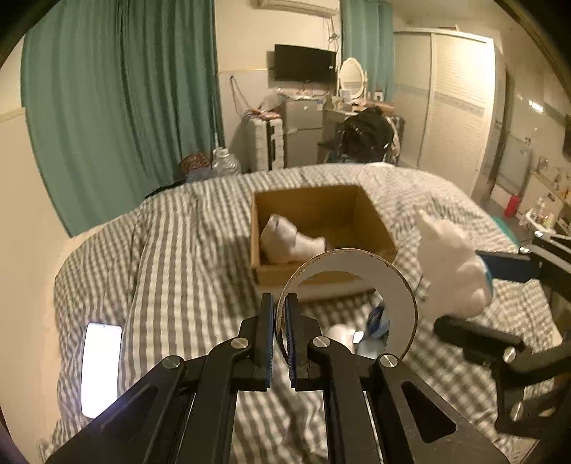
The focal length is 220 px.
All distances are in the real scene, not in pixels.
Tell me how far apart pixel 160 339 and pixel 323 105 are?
2.503 metres

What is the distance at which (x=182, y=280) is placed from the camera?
297mm

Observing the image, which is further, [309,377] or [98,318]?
[98,318]

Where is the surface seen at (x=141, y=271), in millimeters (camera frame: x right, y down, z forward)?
(-204, 41, 286)

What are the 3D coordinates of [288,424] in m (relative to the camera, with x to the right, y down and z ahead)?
(0.015, 0.219, 0.201)

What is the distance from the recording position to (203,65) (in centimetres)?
153.5

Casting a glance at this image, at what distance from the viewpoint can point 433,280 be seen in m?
0.099

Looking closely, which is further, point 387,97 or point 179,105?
point 387,97

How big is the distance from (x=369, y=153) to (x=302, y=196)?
1.243 m

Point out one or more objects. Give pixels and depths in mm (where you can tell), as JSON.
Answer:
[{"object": "white tape roll", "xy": [399, 285], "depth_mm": 119}, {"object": "lit phone", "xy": [100, 367]}, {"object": "open cardboard box", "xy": [314, 211], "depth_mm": 443}, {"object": "checked bedcover", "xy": [178, 250], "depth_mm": 343}]

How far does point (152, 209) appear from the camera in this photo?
431mm

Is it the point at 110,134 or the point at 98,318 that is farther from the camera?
the point at 110,134

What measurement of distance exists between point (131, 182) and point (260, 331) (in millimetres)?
1910

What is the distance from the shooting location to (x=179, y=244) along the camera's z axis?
0.353 m

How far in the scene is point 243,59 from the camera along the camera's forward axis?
5.167 feet

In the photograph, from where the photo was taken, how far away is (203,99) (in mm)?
1772

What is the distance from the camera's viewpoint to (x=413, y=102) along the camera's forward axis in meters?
1.949

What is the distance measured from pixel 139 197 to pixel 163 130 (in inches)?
29.53
